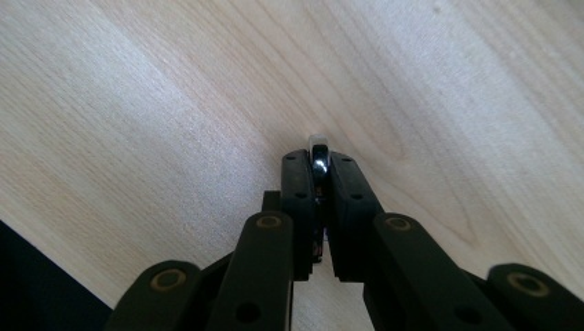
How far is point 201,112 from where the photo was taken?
11.1 centimetres

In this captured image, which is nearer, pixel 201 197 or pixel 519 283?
pixel 519 283

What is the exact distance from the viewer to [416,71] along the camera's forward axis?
0.11 meters

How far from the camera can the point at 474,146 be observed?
0.373 ft

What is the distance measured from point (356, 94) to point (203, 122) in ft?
0.19

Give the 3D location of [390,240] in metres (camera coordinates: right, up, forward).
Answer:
(0.022, -0.017, 0.065)

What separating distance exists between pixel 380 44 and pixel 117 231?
125 mm

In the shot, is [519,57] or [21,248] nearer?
[519,57]

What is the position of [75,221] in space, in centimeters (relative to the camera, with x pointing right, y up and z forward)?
(-8.8, -2.3, 12.1)

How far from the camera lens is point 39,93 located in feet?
0.36

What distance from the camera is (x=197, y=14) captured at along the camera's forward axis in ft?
0.34

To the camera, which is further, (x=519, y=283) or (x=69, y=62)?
(x=69, y=62)

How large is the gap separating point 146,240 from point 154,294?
0.254 ft

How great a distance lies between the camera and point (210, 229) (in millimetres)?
121

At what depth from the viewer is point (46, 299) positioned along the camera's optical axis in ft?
0.44

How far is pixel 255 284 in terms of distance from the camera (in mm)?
54

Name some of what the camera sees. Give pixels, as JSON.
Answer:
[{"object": "thin silvery metal ring", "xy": [317, 155]}]

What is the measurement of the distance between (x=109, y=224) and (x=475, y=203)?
0.15 metres
